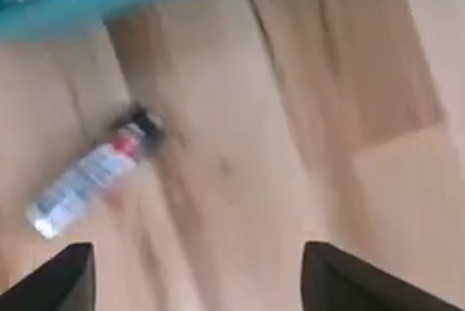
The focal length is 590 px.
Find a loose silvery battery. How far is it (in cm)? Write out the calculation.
Pixel: (95, 175)
Opposite edges: (34, 229), (156, 117)
Size in pixels = √((156 − 34)² + (229 − 117)²) = 166 px
Actual size ≈ 5.4 cm
Depth = focal length × actual size ÷ size in pixels = 590 × 5.4 ÷ 166 = 19.2 cm
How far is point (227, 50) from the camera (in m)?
0.182
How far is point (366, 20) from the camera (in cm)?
17.6
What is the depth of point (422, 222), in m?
0.177
